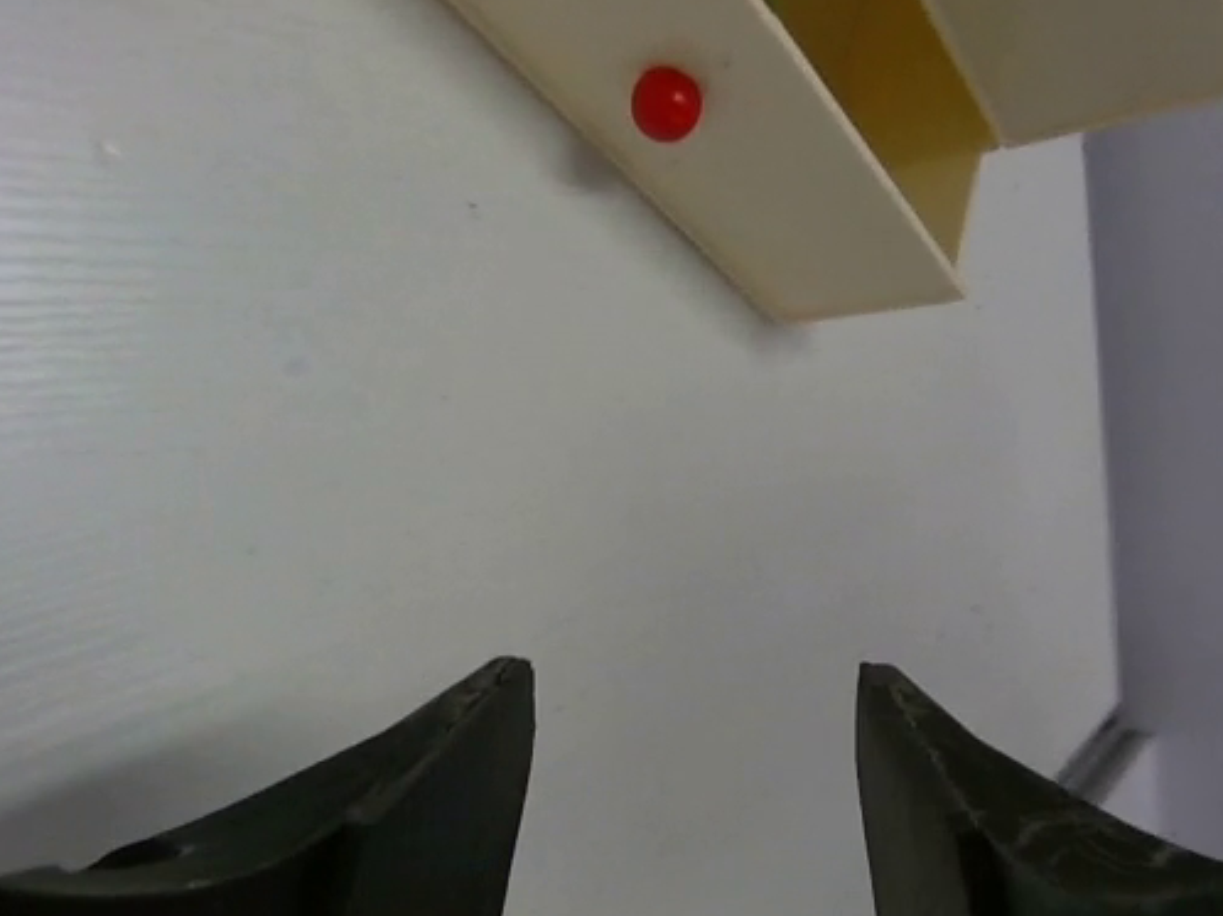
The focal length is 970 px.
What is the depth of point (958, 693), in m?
0.498
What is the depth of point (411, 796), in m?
0.095
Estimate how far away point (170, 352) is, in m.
0.204
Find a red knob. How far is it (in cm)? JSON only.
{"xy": [671, 99], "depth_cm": 24.8}
